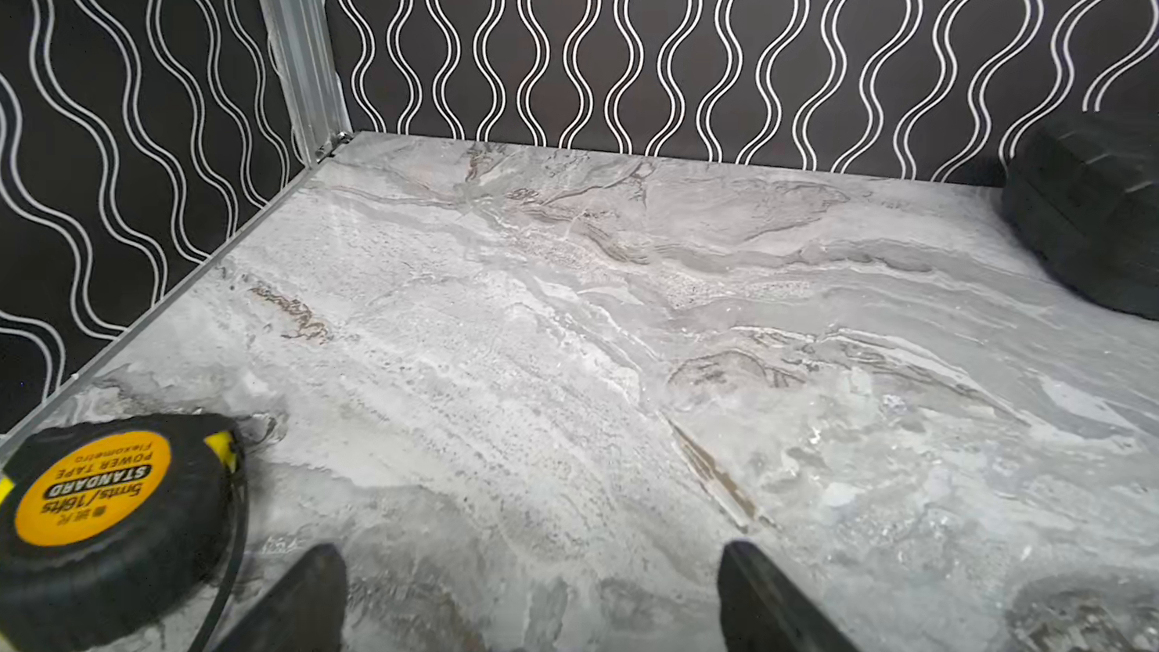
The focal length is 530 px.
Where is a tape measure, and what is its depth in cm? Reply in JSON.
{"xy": [95, 535], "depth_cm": 15.2}
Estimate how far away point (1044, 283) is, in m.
0.32
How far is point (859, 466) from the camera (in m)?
0.22
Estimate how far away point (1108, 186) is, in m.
0.29
